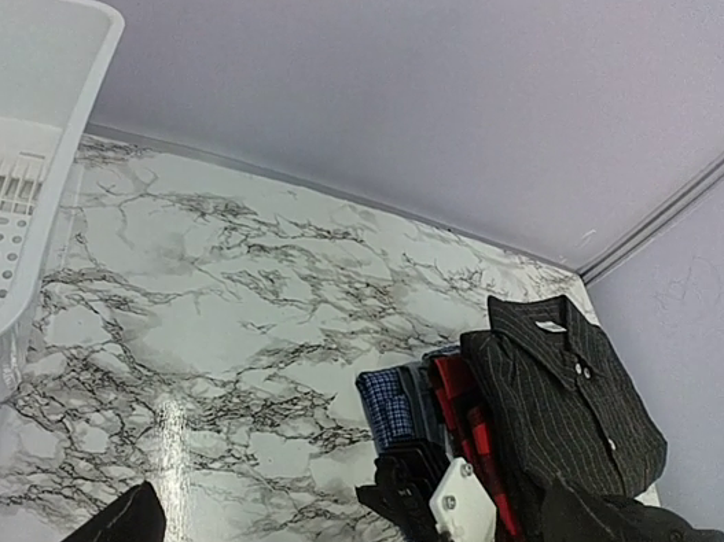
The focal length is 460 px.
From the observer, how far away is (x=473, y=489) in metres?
0.211

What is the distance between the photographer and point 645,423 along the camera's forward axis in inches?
17.08

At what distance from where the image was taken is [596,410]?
388 mm

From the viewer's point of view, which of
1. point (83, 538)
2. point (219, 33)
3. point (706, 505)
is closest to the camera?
point (83, 538)

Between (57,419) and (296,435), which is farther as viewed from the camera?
(296,435)

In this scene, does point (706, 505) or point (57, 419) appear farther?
point (706, 505)

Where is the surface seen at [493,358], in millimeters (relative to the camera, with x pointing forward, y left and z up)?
(370, -110, -73)

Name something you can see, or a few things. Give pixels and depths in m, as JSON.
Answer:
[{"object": "black pinstriped shirt", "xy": [561, 397], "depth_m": 0.381}]

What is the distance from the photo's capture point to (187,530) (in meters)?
0.296

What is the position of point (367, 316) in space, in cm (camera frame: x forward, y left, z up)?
(51.9, -0.6, -5.1)

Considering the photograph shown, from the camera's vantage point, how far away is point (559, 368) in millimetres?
399

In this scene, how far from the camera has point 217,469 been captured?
33.8 centimetres

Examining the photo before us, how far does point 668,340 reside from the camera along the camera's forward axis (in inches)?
28.78

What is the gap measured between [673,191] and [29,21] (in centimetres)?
99.9

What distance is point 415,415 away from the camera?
43.1 centimetres

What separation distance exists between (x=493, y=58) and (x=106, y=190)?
458mm

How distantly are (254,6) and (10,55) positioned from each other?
0.252 metres

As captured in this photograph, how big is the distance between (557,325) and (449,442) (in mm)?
169
